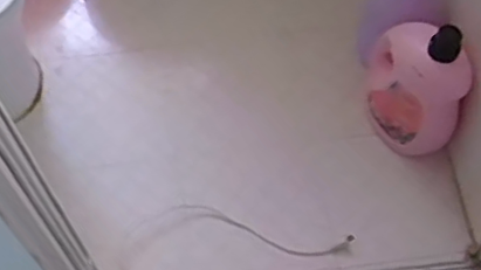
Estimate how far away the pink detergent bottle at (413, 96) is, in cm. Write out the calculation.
Opposite edges: (419, 21), (419, 156)
Real size ~ 27.6 cm
Apparent size = 156 - 21 = 135 px
Focal length ~ 710 px
Depth = focal length * real size / apparent size = 710 * 27.6 / 135 = 145.2 cm
